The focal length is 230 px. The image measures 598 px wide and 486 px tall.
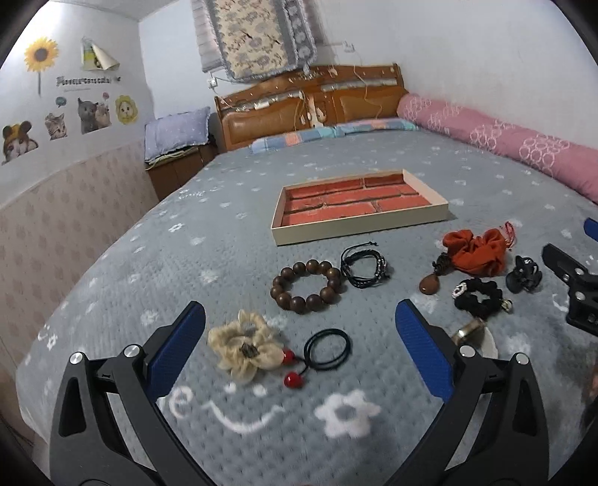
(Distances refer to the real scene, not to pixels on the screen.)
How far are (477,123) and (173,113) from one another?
8.329 ft

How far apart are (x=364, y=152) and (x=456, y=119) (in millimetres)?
740

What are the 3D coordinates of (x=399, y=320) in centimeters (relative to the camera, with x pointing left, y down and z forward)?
(-5.3, 4.3, 10.8)

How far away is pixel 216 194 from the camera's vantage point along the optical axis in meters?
0.797

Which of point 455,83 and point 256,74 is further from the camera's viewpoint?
point 256,74

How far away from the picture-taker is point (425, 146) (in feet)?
3.049

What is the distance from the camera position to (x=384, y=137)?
1.264m

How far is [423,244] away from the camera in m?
0.332

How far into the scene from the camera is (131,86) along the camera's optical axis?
139.6 centimetres

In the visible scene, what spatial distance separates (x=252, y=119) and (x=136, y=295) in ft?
6.168

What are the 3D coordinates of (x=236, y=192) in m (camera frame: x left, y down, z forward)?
(0.215, -0.156, 0.764)

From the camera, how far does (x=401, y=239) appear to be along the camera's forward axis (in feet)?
1.169

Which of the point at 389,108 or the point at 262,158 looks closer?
the point at 262,158

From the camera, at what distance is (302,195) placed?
59.5 centimetres

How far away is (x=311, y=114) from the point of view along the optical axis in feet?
5.910

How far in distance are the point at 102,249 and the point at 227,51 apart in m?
1.925

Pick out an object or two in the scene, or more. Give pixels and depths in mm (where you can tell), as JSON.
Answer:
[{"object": "brown pendant", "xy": [429, 285], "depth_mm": 250}, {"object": "black cord bracelet", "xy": [364, 264]}, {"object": "cream flower hair tie", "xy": [245, 346]}, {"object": "wooden bead bracelet", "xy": [305, 286]}, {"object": "shallow beige tray", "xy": [358, 223], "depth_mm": 382}]

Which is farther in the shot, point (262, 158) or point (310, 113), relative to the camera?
point (310, 113)
